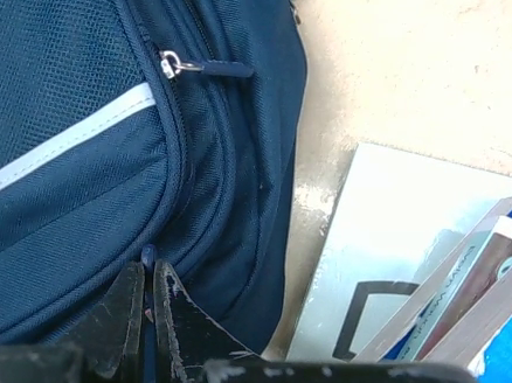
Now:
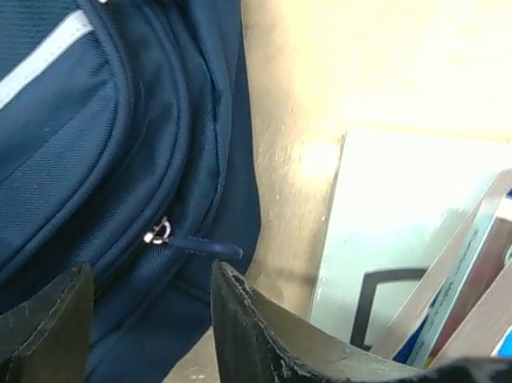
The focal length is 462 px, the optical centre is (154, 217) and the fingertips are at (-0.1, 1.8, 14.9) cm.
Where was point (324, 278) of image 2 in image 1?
[317, 286]
